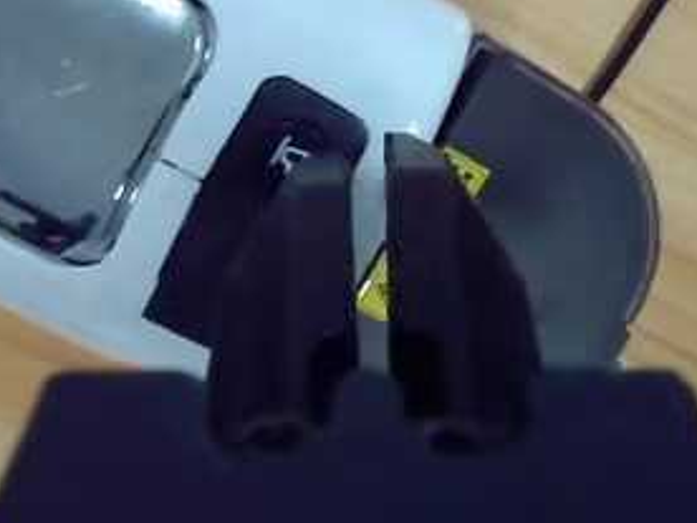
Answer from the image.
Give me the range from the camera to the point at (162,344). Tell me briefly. 134 millimeters, roughly.
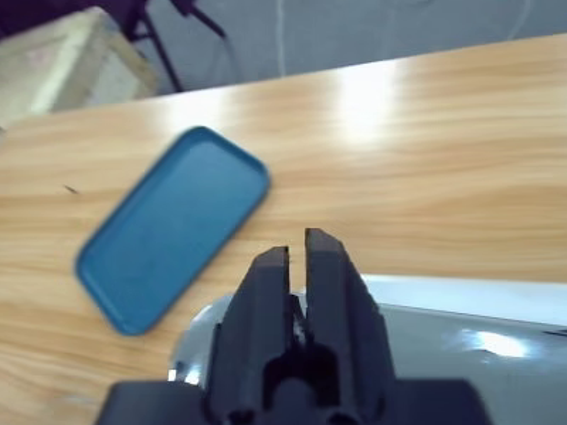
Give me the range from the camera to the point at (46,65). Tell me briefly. 1179 millimeters, roughly.
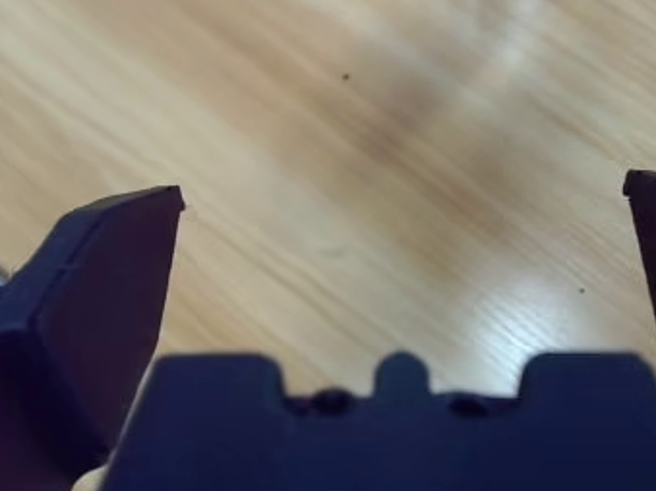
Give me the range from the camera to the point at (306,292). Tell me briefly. 301 millimeters, roughly.
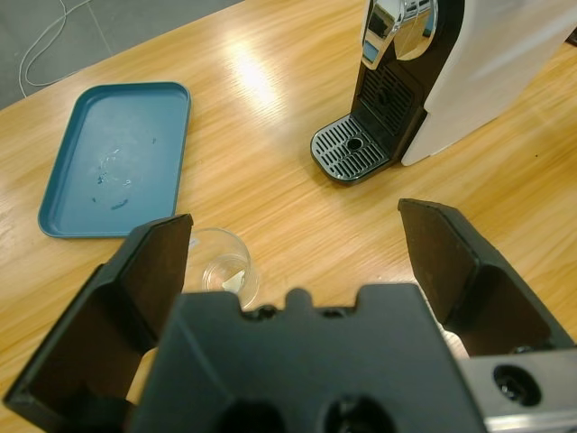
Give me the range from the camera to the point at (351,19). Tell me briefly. 444 millimeters, roughly.
